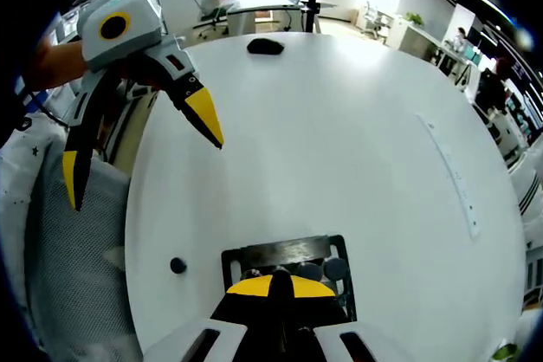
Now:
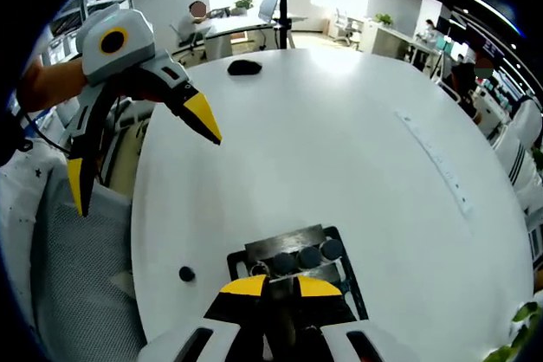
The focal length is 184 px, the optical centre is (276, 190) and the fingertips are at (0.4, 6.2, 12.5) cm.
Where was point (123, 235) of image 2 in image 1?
[119, 213]
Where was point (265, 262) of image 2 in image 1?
[260, 270]
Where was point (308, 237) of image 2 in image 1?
[311, 249]
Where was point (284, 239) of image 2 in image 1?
[285, 247]
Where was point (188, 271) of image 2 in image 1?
[179, 263]
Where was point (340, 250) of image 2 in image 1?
[344, 272]
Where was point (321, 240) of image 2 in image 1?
[325, 254]
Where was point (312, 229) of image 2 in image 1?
[317, 239]
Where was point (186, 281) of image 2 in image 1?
[177, 272]
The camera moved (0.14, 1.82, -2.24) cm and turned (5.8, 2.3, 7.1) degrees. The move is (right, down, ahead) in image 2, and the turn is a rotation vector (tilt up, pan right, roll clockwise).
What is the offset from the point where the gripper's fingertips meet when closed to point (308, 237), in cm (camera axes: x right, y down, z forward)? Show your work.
In image 1: (311, 249)
Lens distortion: small
Corrected for the turn = (311, 249) rotated by (-5.8, -2.3, -7.1) degrees = (313, 265)
Shift in y = 265 - 237 = 28 px
Pixels from centre = 265 - 190 = 75 px
Depth = (focal length * move down - pixels from centre * move ahead) / shift = (184 * 1.82 - 75 * (-2.24)) / 28 = (334.88 - (-168)) / 28 = 502.88 / 28 = 18.0 cm
Right of the camera: about 3.2 cm
Down from the camera: about 4.8 cm
From the fingertips = (right, down, depth) - fingertips = (3.2, 4.8, 18.0) - (0.4, 6.2, 12.5) = (2.8, -1.4, 5.5) cm
Would the fingertips close on that exact spot? no
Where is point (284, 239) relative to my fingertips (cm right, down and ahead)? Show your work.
In image 1: (285, 247)
Lens distortion: small
Corrected for the turn = (285, 247) rotated by (-5.8, -2.3, -7.1) degrees = (286, 267)
Shift in y = 267 - 239 = 28 px
Pixels from centre = 267 - 190 = 77 px
Depth = (focal length * move down - pixels from centre * move ahead) / shift = (184 * 1.82 - 77 * (-2.24)) / 28 = (334.88 - (-172.48)) / 28 = 507.36 / 28 = 18.1 cm
Right of the camera: about 0.8 cm
Down from the camera: about 5.0 cm
From the fingertips = (right, down, depth) - fingertips = (0.8, 5.0, 18.1) - (0.4, 6.2, 12.5) = (0.4, -1.2, 5.6) cm
Would the fingertips close on that exact spot? no
